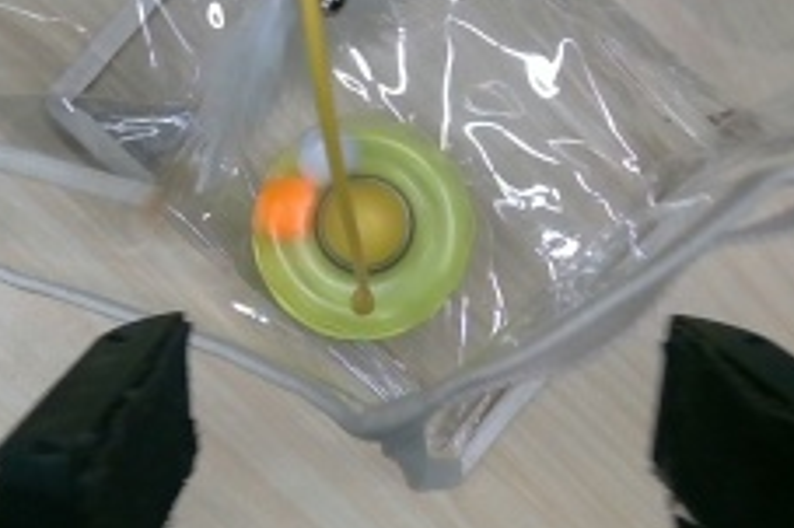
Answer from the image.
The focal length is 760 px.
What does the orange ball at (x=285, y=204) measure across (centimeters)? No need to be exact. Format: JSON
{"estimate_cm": 2}
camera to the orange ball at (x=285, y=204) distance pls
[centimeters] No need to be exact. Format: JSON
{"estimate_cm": 30}
